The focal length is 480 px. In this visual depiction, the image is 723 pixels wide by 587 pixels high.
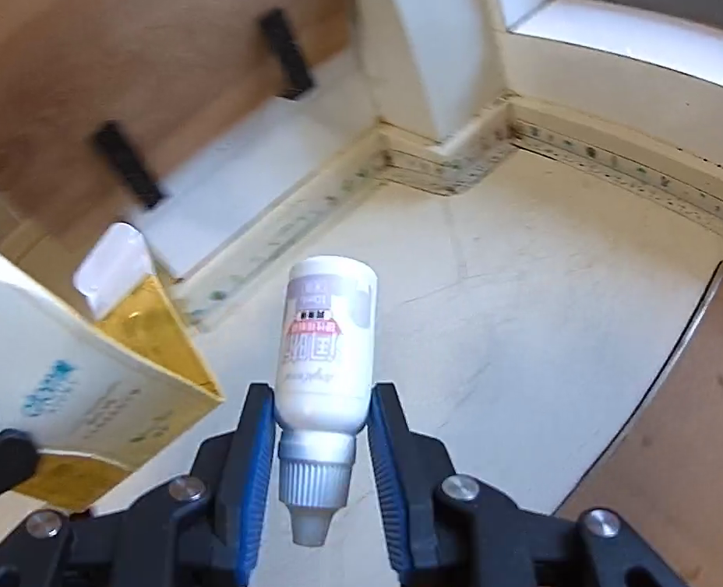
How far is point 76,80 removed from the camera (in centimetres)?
23.4

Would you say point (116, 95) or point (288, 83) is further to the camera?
point (288, 83)

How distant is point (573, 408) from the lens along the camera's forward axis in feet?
0.938

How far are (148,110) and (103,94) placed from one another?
4.0cm

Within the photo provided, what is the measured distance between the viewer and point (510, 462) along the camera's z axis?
28.0 cm

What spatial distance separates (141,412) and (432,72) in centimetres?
36.3

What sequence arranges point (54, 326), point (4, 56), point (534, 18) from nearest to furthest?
point (54, 326)
point (4, 56)
point (534, 18)

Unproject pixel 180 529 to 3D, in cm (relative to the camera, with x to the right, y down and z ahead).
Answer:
(-2.9, 4.0, 6.9)

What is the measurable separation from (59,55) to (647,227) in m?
0.445

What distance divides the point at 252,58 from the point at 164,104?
0.078 m

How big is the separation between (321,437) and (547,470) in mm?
219

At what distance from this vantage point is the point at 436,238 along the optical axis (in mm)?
418

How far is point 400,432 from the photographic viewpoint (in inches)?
3.88

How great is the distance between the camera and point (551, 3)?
1.344 feet

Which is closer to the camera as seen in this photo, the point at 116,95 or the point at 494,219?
the point at 116,95

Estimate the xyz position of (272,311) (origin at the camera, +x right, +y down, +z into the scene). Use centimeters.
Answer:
(-8.1, 1.7, 42.8)

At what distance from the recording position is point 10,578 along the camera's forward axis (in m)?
0.048

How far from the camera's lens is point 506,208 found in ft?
1.357

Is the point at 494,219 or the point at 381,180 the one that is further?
the point at 381,180

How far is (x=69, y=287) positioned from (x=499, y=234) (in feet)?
1.863

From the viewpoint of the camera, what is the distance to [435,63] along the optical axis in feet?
1.263

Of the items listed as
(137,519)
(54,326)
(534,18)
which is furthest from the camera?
(534,18)

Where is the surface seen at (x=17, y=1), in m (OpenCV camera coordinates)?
(-0.181, -0.156, 0.169)
